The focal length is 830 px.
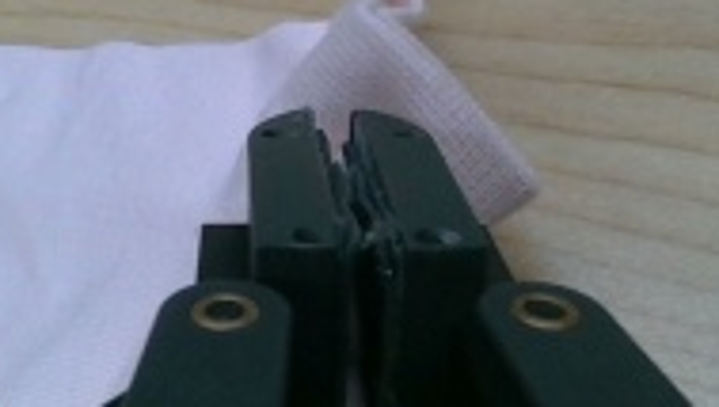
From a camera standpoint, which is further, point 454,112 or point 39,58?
point 39,58

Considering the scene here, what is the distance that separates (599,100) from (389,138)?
51 mm

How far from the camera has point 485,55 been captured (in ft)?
0.46

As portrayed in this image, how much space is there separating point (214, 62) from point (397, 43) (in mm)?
45

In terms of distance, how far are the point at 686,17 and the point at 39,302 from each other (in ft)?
0.36

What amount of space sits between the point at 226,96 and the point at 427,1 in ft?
0.13

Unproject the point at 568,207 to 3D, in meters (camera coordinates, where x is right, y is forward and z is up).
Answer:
(0.030, 0.125, 0.000)

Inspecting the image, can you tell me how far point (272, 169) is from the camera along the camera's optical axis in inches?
3.44

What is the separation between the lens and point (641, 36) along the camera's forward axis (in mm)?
135

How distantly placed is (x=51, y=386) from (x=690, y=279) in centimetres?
8.6

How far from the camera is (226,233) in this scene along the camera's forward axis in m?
0.09

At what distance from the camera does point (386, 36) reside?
113 millimetres

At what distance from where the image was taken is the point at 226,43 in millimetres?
152

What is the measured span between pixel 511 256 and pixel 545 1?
4.7cm

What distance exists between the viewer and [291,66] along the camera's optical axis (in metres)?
0.13

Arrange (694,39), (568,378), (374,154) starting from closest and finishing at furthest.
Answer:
(568,378) < (374,154) < (694,39)

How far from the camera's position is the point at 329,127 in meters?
0.12

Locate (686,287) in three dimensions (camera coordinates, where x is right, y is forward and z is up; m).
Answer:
(0.043, 0.117, -0.011)

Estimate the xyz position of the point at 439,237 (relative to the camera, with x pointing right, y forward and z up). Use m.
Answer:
(0.007, 0.077, -0.003)

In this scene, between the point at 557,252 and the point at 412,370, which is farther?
the point at 557,252

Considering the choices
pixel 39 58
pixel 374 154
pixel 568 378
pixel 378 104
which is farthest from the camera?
pixel 39 58

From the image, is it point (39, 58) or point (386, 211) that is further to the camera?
point (39, 58)

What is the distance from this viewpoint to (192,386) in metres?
0.06
